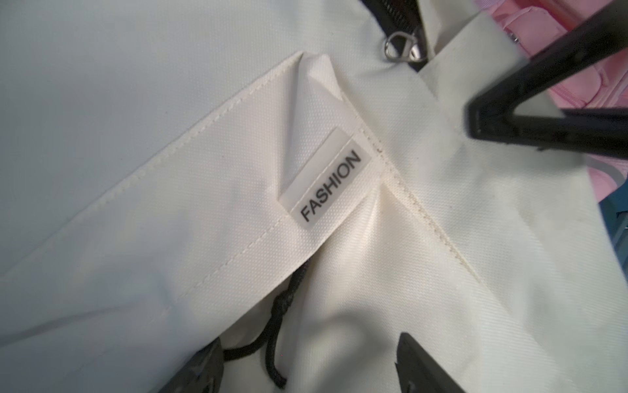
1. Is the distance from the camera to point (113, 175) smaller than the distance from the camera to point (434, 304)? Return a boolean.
true
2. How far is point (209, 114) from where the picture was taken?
approx. 9.1 centimetres
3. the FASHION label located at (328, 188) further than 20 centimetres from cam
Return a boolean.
false
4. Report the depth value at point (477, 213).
approx. 10.7 centimetres
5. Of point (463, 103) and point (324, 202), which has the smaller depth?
point (324, 202)
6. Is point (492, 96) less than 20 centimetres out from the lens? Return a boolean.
true
